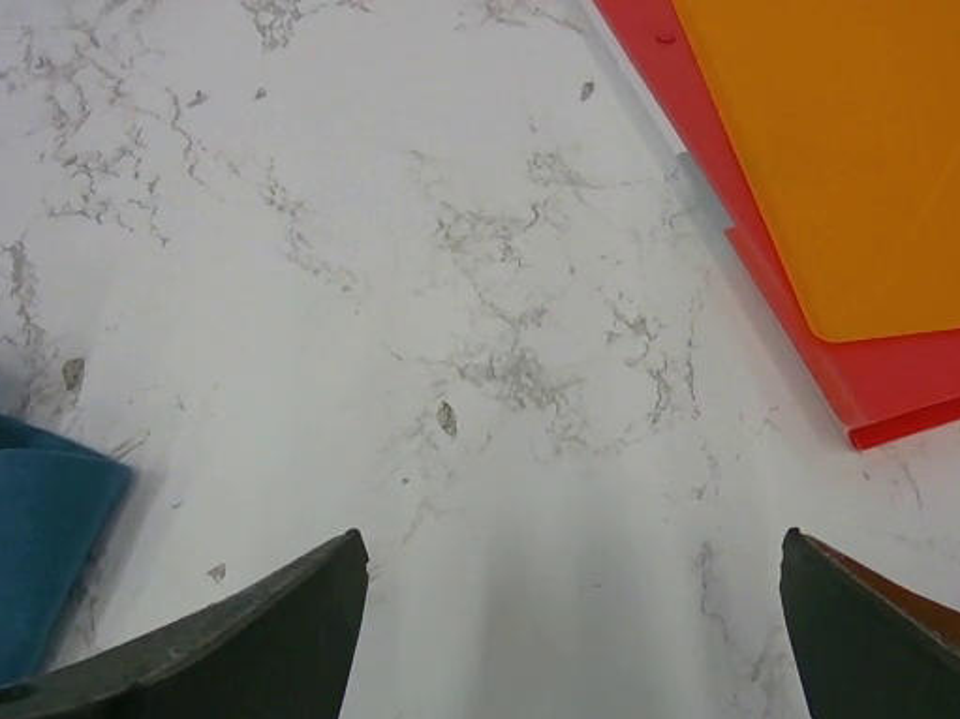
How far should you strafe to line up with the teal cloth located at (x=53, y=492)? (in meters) left: 0.142 meters
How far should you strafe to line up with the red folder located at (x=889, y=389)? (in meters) right: 0.094 meters
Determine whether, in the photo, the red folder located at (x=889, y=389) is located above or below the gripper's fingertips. above
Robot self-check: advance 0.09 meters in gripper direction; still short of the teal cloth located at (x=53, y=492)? no
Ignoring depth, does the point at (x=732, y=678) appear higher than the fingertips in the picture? no
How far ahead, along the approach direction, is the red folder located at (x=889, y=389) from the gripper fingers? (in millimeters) about 74 millimeters
